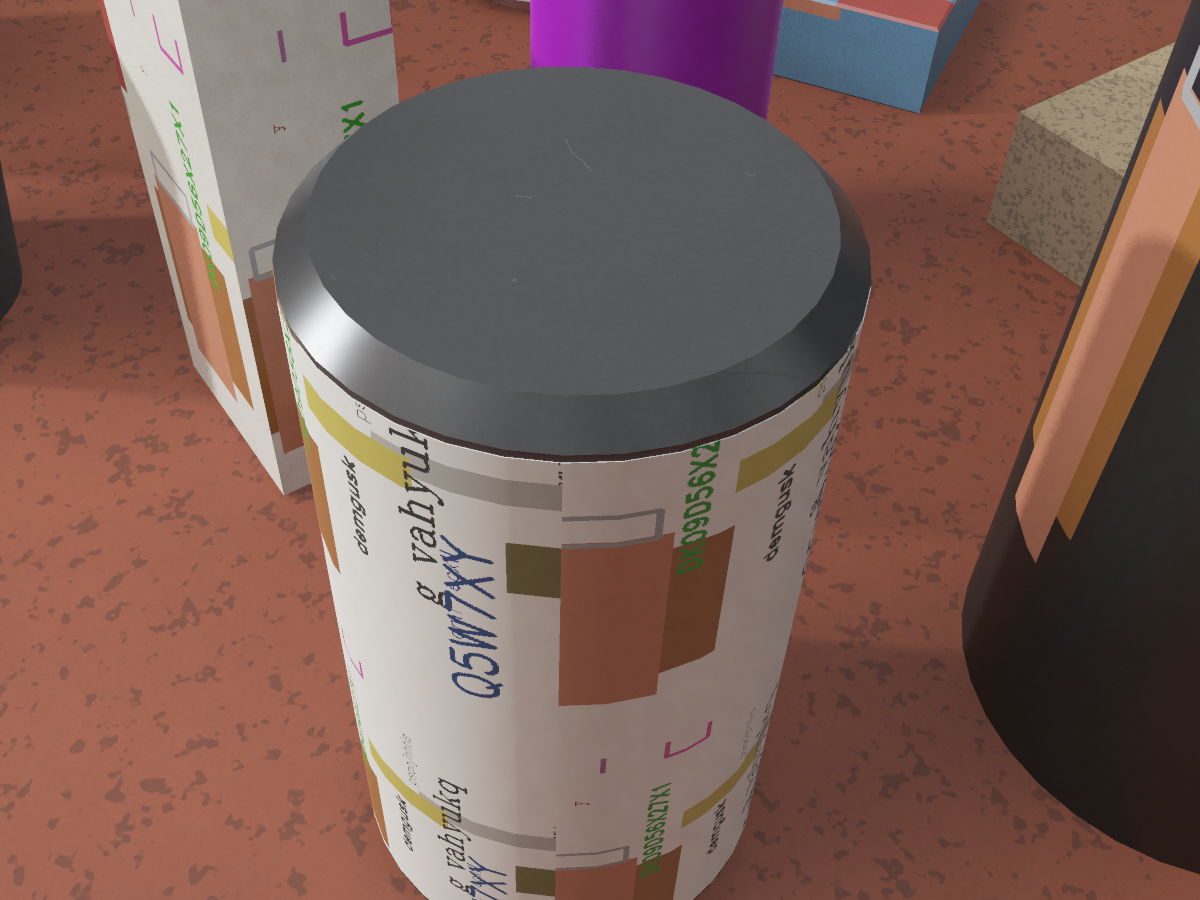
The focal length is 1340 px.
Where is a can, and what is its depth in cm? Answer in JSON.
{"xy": [567, 463], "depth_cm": 12.7}
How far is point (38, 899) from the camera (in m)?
0.216
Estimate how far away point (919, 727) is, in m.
0.244
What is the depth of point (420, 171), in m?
0.150
